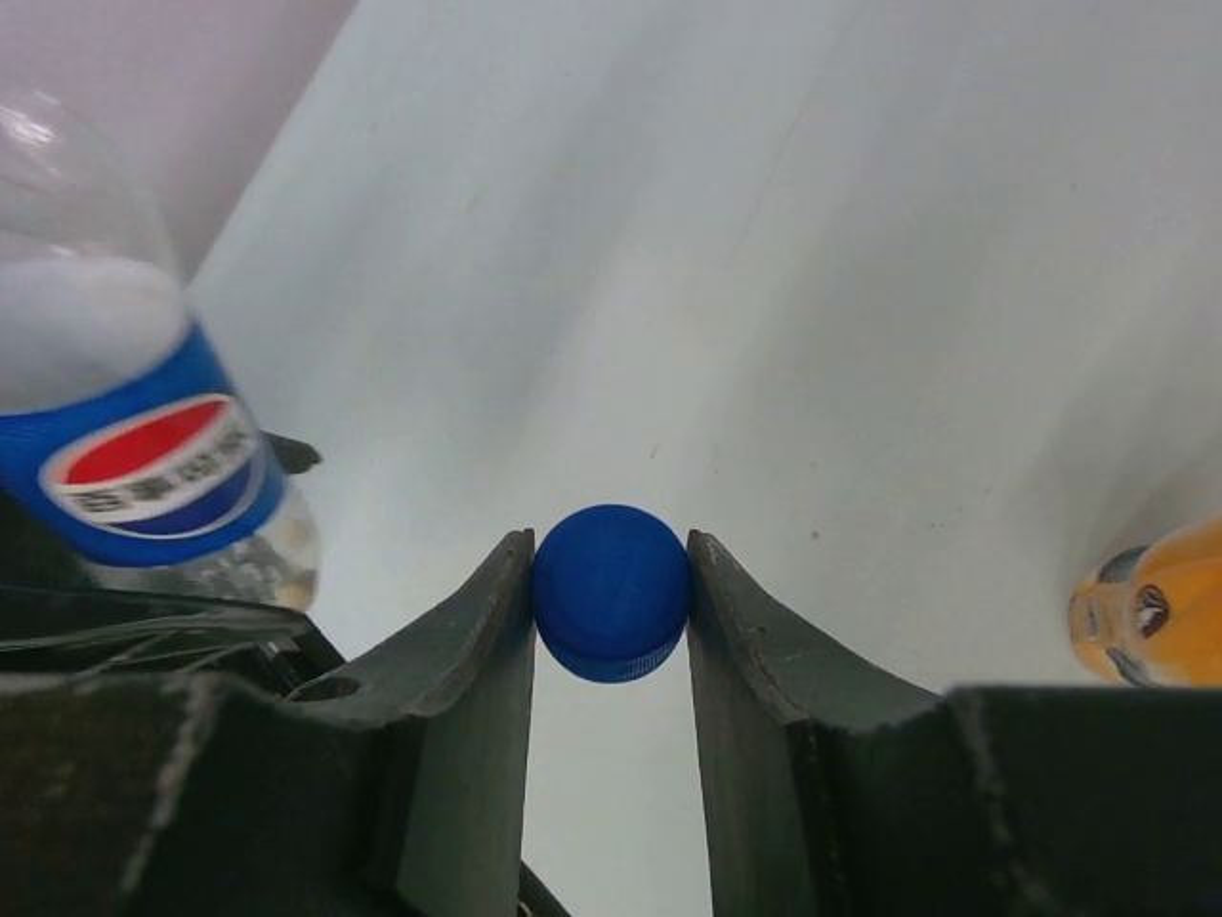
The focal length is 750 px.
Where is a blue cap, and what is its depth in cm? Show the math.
Location: (613, 581)
Edges: (611, 507), (611, 682)
Apparent size = 682 - 507 = 175 px
Actual size ≈ 3.1 cm
Distance from the camera = focal length × actual size / apparent size = 750 × 3.1 / 175 = 13.3 cm
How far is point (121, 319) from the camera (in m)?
0.164
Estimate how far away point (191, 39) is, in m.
0.622
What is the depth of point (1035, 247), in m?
0.373
